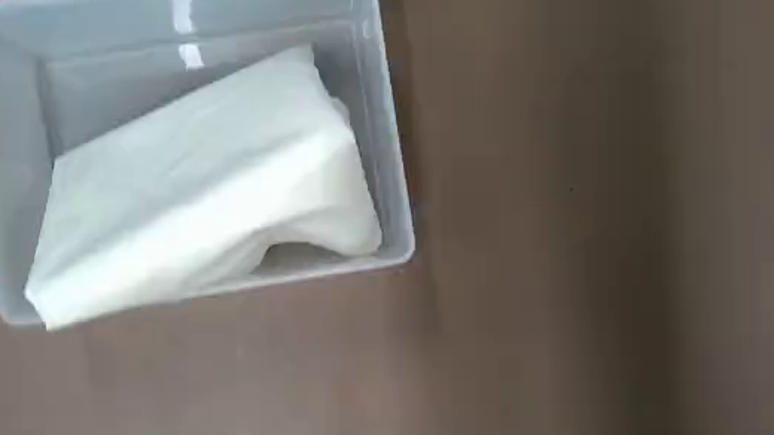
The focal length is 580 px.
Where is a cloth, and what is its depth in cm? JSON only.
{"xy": [168, 206], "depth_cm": 39.8}
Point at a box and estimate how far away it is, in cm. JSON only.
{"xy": [54, 69], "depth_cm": 52.7}
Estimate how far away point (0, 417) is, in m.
0.541
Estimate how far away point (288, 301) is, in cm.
54.8
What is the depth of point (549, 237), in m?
0.552
